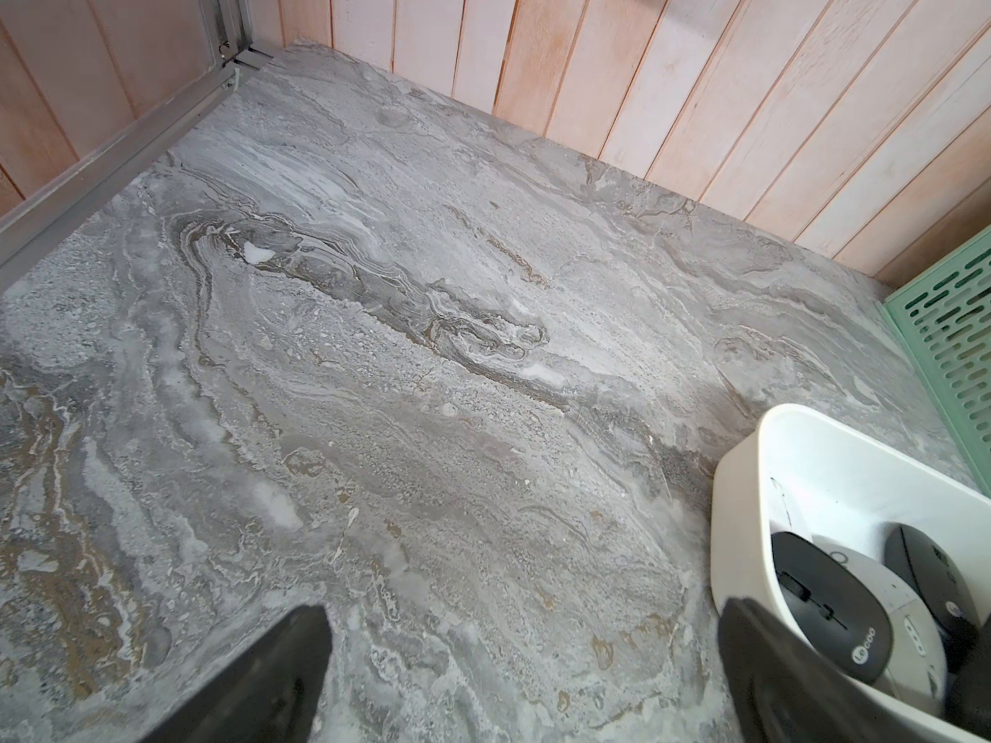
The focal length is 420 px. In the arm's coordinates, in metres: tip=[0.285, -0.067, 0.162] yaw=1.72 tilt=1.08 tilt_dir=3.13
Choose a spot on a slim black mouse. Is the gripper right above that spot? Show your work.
Slim black mouse: pixel (842, 617)
Going straight down, the gripper lands at: (440, 650)
Gap right in the image ~ 0.209 m
Gap up in the image ~ 0.014 m
Image right, in the arm's axes = (cos(yaw), sin(yaw)) = (cos(1.72), sin(1.72)) = (-0.149, 0.989)
Image up, in the arm's axes = (-sin(yaw), cos(yaw)) = (-0.989, -0.149)
Move = gap right * image right + gap up * image up = 0.209 * (-0.149, 0.989) + 0.014 * (-0.989, -0.149) = (-0.045, 0.205) m
New position = tip + move = (0.285, -0.067) + (-0.045, 0.205) = (0.240, 0.138) m
Distance to move = sqrt((-0.045)**2 + 0.205**2) = 0.210 m
Lined up (within 0.02 m)? 0.210 >= 0.02, so no
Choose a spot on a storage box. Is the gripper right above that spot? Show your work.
Storage box: pixel (858, 486)
Going straight down, the gripper lands at: (440, 650)
Gap right in the image ~ 0.301 m
Gap up in the image ~ 0.101 m
Image right, in the arm's axes = (cos(yaw), sin(yaw)) = (cos(1.72), sin(1.72)) = (-0.149, 0.989)
Image up, in the arm's axes = (-sin(yaw), cos(yaw)) = (-0.989, -0.149)
Move = gap right * image right + gap up * image up = 0.301 * (-0.149, 0.989) + 0.101 * (-0.989, -0.149) = (-0.145, 0.283) m
New position = tip + move = (0.285, -0.067) + (-0.145, 0.283) = (0.140, 0.216) m
Distance to move = sqrt((-0.145)**2 + 0.283**2) = 0.318 m
Lined up (within 0.02 m)? 0.318 >= 0.02, so no
